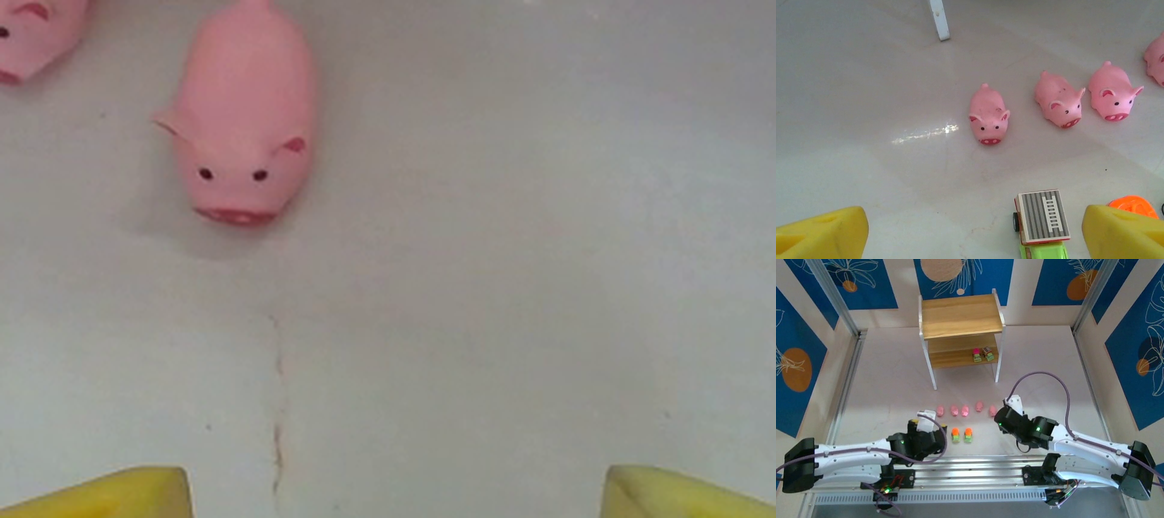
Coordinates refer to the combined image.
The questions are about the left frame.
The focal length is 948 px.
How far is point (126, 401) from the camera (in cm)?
20.4
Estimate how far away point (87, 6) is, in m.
0.229
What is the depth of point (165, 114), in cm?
19.7
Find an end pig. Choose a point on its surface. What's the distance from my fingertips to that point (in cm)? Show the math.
Where the fingertips would meet: pixel (398, 517), depth ≈ 9.4 cm
End pig: pixel (246, 107), depth ≈ 19.5 cm
Ahead = object depth - fingertip depth = 19.5 - 9.4 = 10.1 cm
Right of the fingertips ≈ -3.0 cm
Down from the fingertips ≈ -4.8 cm
Distance = sqrt(ahead^2 + right^2 + down^2) = sqrt(10.1^2 + (-3.0)^2 + (-4.8)^2) = 11.6 cm
